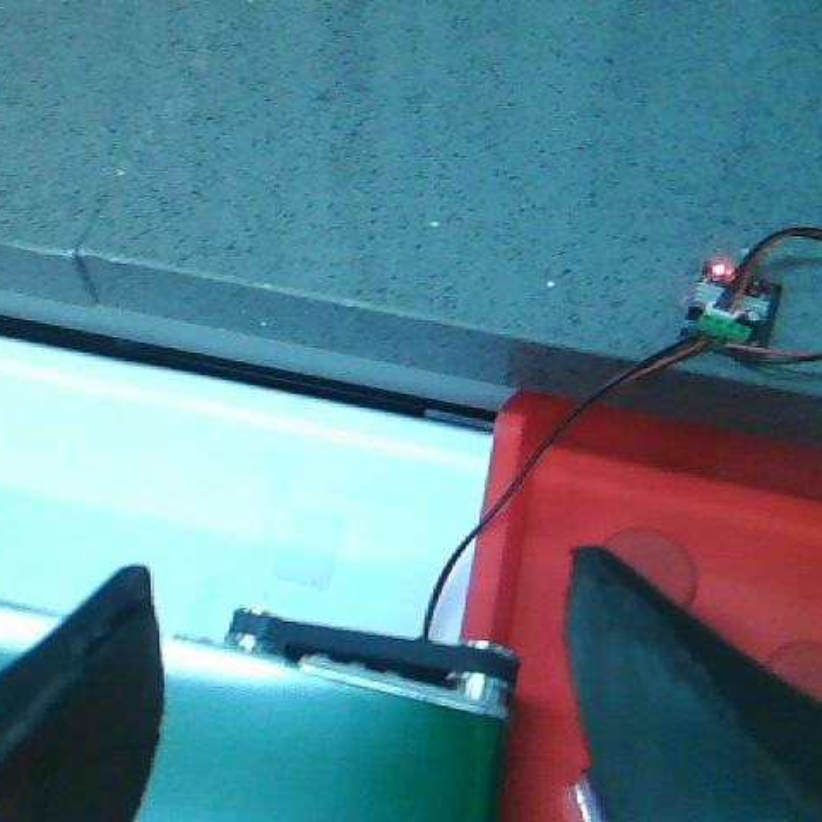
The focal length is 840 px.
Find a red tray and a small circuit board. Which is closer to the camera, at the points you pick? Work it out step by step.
Red tray: pixel (776, 538), depth ≈ 41.7 cm
Small circuit board: pixel (745, 324), depth ≈ 36.0 cm
Compare the depths: 36.0 < 41.7
Closer to the camera: small circuit board
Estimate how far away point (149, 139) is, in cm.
45.4
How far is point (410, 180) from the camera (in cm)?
43.6
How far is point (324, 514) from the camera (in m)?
0.429
